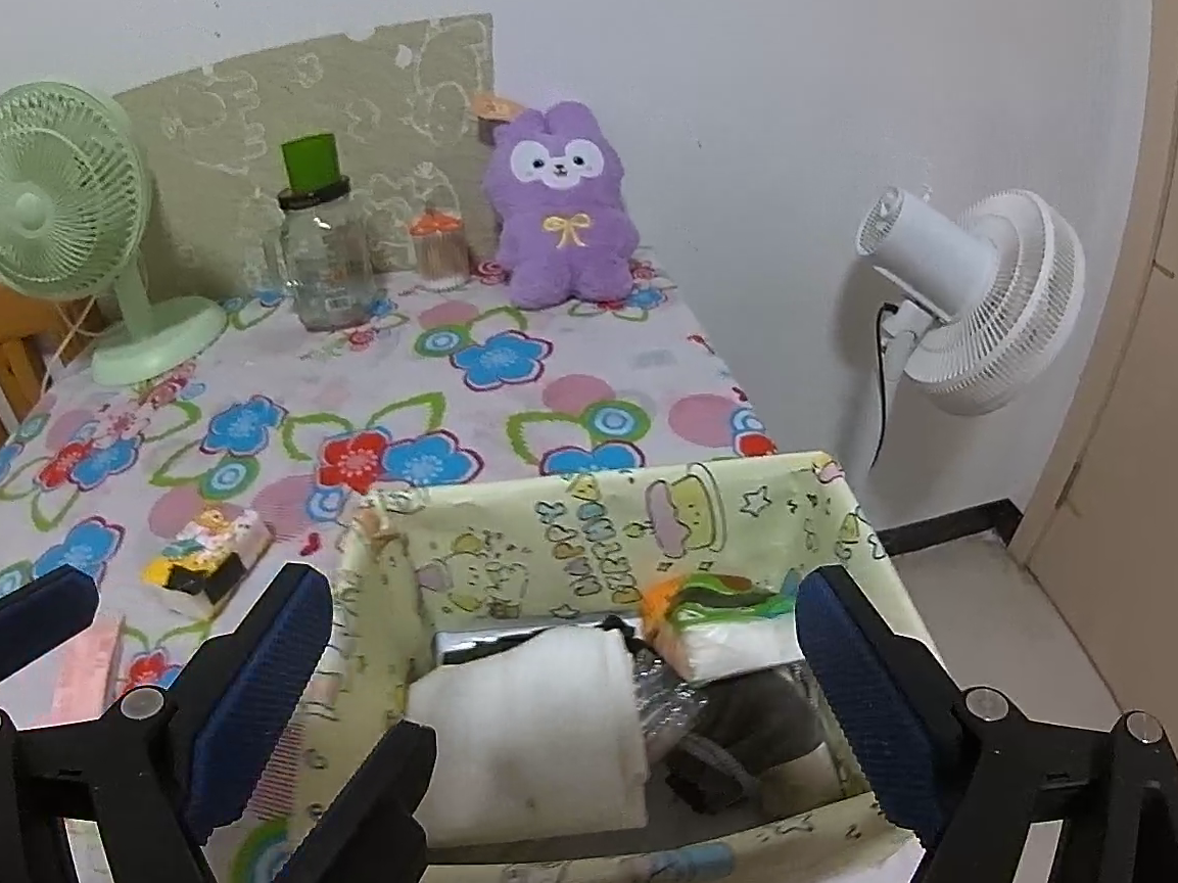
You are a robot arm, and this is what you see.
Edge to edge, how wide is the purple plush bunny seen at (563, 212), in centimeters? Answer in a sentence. The real-world width of the purple plush bunny seen at (563, 212) is close to 12 cm.
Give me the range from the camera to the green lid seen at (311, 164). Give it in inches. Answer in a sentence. The camera sees the green lid seen at (311, 164) at a depth of 20 in.
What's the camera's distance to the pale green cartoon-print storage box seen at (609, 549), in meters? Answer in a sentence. In this image, the depth of the pale green cartoon-print storage box seen at (609, 549) is roughly 0.26 m.
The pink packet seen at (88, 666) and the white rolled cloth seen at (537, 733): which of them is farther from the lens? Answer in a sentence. Ranking the pink packet seen at (88, 666) and the white rolled cloth seen at (537, 733) by depth, the farther comes out as the pink packet.
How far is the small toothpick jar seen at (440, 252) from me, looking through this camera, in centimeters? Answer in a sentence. From the viewpoint of this photo, the small toothpick jar seen at (440, 252) is 62 cm away.
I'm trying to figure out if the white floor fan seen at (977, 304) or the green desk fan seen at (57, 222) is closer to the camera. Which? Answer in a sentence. Comparing the white floor fan seen at (977, 304) and the green desk fan seen at (57, 222), the smaller distance from the camera belongs to the green desk fan.
